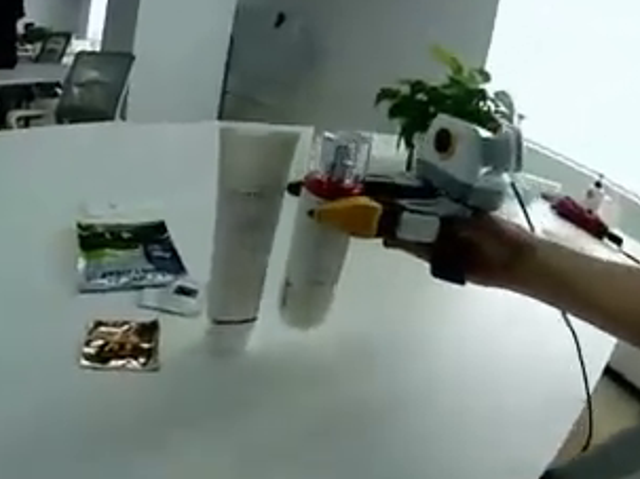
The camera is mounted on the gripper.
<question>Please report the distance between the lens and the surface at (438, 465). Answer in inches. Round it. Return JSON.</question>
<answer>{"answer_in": 12}</answer>
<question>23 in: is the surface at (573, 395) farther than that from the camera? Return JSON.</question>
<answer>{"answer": false}</answer>
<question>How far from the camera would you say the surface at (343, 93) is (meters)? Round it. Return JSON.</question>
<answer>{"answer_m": 3.10}</answer>
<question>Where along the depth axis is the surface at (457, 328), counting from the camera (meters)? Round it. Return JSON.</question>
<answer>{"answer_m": 0.50}</answer>
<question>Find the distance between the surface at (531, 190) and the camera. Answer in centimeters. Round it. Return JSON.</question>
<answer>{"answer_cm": 147}</answer>
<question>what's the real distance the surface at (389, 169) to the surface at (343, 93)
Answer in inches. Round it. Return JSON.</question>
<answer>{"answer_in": 83}</answer>
